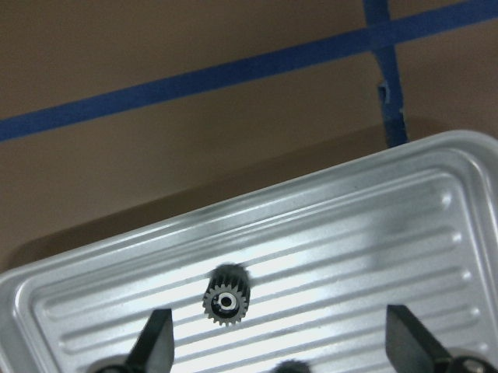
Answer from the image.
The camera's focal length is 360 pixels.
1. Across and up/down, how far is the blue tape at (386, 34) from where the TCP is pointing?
4.7 cm to the right; 12.4 cm up.
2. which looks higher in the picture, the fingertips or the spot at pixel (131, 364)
The fingertips.
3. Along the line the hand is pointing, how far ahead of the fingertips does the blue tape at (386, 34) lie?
0.9 cm.
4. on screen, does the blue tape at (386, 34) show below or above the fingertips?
Above.
